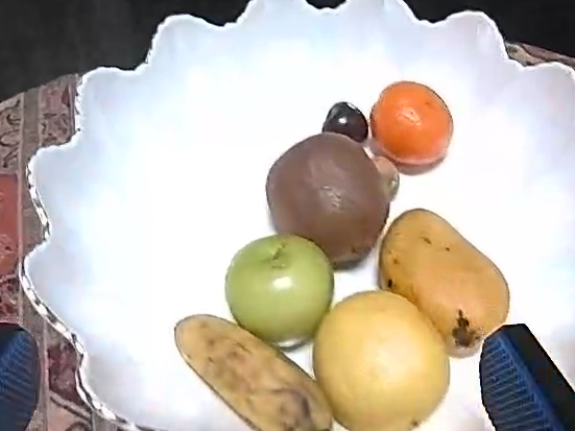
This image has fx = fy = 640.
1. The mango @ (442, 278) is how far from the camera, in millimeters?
about 268 millimeters
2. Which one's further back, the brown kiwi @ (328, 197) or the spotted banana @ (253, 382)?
the brown kiwi
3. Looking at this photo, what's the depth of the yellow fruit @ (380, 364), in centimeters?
about 23 centimeters
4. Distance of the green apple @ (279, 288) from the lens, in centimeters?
about 26 centimeters
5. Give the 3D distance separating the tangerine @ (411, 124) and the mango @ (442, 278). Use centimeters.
about 10 centimeters
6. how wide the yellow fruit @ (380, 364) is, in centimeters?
about 5 centimeters
